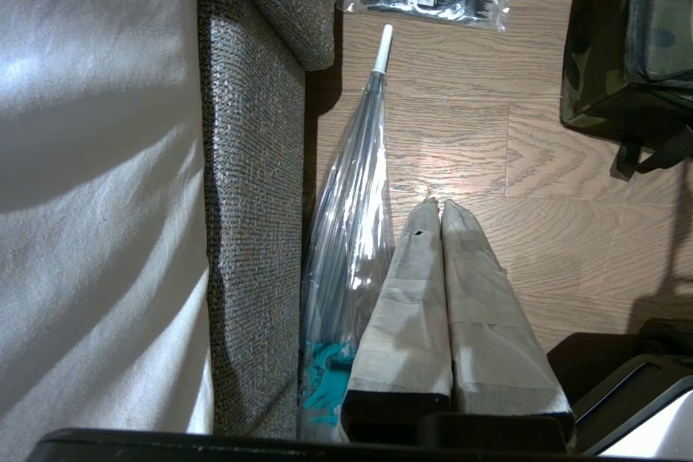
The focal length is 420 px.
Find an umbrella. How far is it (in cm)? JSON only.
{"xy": [348, 251], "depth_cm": 52.1}
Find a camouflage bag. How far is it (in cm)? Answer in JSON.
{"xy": [686, 68], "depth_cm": 39.3}
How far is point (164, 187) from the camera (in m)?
0.212
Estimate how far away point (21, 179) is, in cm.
13.3
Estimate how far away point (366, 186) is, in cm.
54.7
